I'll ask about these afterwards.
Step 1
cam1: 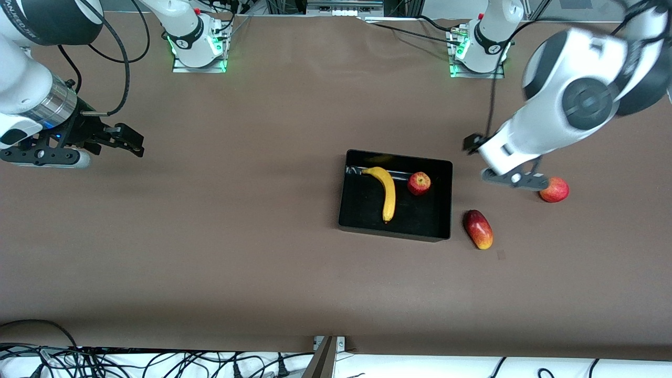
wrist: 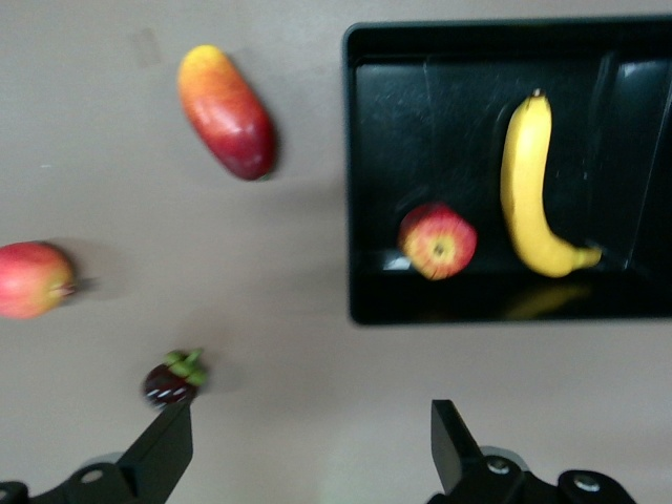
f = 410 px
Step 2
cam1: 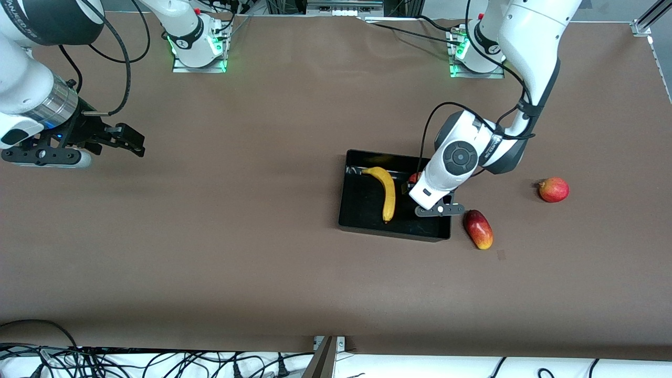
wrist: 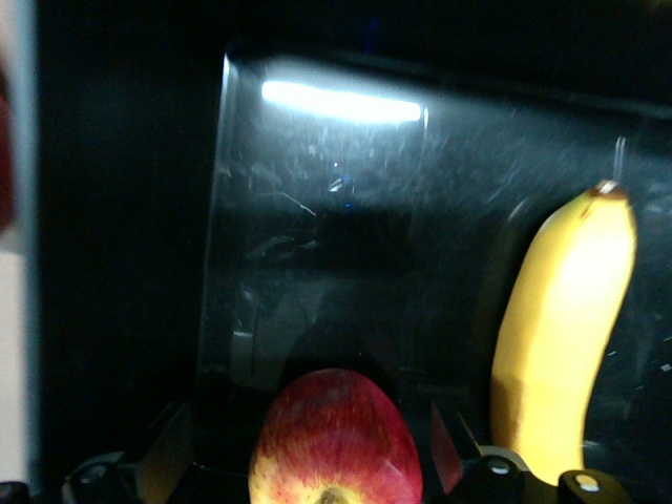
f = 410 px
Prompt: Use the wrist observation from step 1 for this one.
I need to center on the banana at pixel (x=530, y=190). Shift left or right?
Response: right

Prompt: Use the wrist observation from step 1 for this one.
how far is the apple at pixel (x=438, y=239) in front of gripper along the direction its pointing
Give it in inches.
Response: approx. 8.6 inches

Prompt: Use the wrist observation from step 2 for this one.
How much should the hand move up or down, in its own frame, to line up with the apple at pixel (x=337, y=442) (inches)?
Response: down 0.2 inches

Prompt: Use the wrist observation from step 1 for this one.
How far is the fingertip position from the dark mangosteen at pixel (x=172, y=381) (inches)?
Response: approx. 13.7 inches

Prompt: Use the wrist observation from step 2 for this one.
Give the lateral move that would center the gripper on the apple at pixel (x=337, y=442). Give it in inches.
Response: right 0.4 inches

